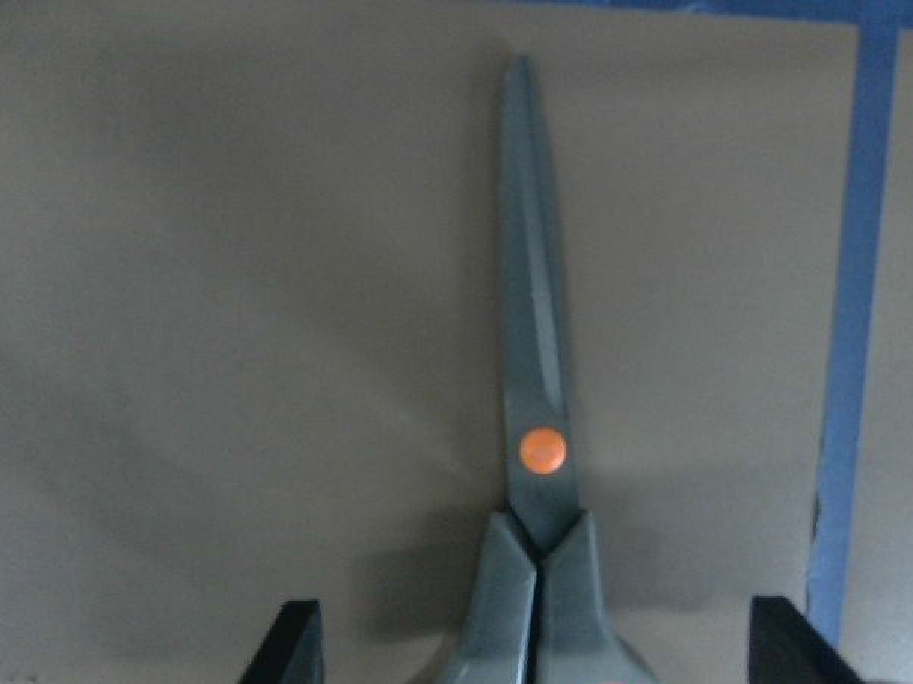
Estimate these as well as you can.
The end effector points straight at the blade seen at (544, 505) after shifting 0 cm right and 3 cm up.
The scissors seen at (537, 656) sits 1 cm from the gripper's fingertips.
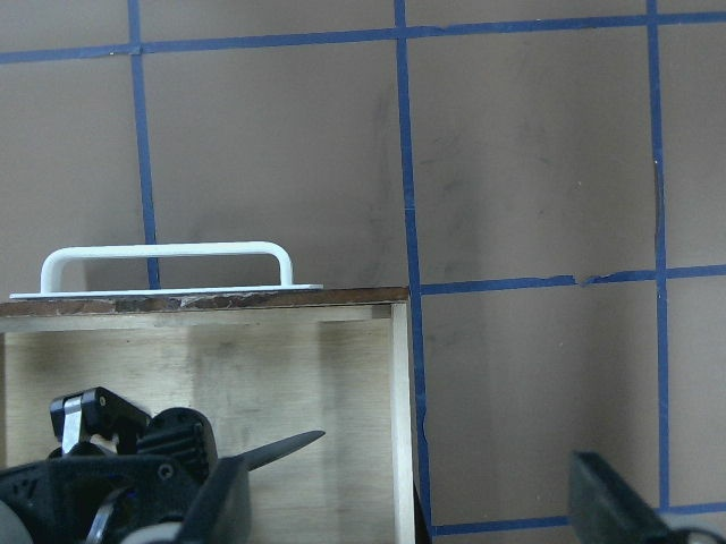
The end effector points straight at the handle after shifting 22 cm left and 4 cm up.
